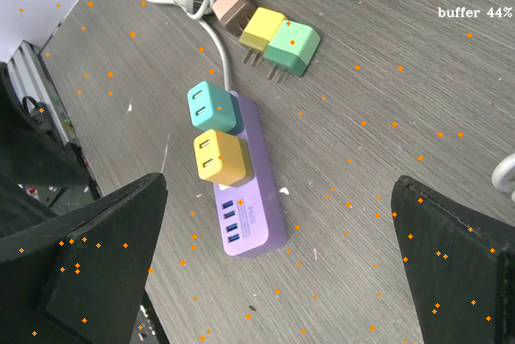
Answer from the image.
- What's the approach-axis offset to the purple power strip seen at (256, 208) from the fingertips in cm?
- 8.7 cm from the fingertips.
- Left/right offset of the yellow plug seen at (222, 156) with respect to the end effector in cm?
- Should be 4.7 cm to the left.
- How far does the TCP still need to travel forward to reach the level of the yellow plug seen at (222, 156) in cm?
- About 11.0 cm.
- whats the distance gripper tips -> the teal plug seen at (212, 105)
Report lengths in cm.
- I estimate 20.4 cm.
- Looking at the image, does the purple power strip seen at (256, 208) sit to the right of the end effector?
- no
